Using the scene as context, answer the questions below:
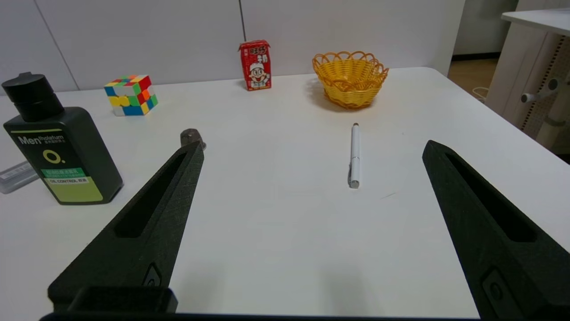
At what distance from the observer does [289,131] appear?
424 millimetres

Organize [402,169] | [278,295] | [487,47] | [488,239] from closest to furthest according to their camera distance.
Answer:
1. [488,239]
2. [278,295]
3. [402,169]
4. [487,47]

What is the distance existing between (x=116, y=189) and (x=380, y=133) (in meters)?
0.338

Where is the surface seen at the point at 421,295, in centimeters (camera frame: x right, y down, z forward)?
(9.4, 9.3, 20.2)

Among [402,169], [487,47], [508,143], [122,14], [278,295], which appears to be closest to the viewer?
[278,295]

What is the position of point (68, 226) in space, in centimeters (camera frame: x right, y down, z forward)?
(-22.3, 6.5, 29.2)

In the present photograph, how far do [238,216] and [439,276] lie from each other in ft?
0.584

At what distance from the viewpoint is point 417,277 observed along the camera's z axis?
0.214 meters

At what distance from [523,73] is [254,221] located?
145.1 cm

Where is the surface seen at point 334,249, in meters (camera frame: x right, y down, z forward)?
(0.039, 0.073, 0.241)

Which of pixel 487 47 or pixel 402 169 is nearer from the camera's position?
pixel 402 169

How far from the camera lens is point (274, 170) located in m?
0.343

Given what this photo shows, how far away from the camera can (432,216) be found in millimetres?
263

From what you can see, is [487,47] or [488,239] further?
[487,47]

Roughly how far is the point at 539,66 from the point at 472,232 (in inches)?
57.68

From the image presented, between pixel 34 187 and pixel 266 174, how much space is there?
0.288 m

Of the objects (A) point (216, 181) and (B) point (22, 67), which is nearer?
(A) point (216, 181)

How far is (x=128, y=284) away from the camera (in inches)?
2.46

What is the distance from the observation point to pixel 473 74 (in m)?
2.546

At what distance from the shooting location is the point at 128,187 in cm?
34.1

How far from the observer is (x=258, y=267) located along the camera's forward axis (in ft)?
0.764

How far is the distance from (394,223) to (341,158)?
4.64 inches

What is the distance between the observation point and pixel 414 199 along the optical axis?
284 millimetres
